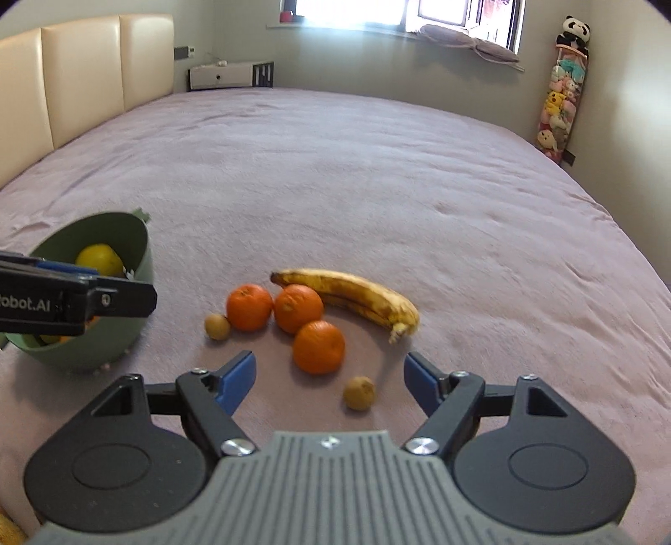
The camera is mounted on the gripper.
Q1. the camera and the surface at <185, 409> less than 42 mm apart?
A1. No

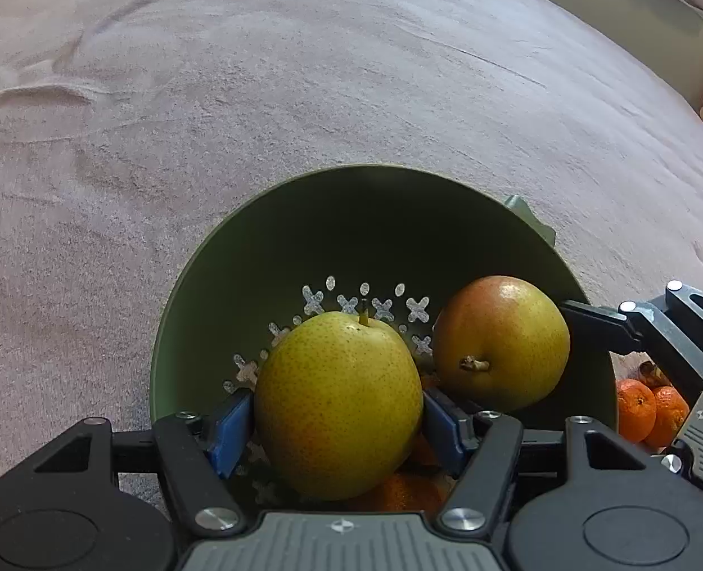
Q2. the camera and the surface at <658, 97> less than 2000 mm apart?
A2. Yes

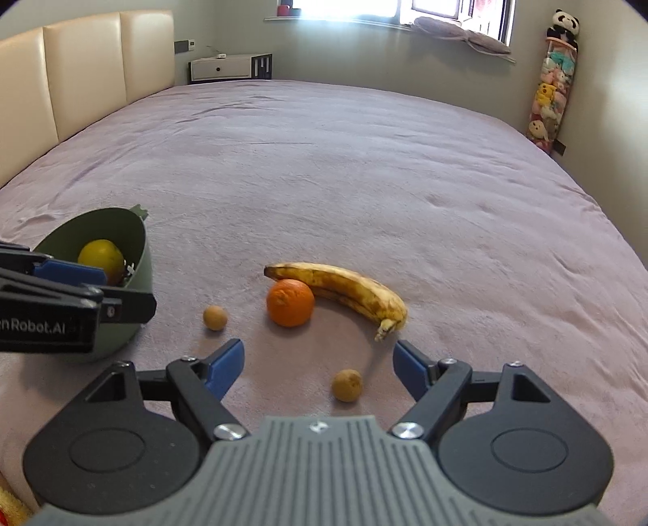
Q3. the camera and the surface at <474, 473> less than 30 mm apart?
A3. No

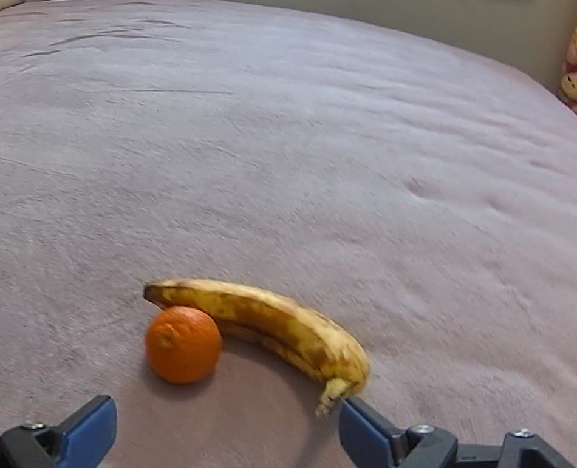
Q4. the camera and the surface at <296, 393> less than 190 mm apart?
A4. No

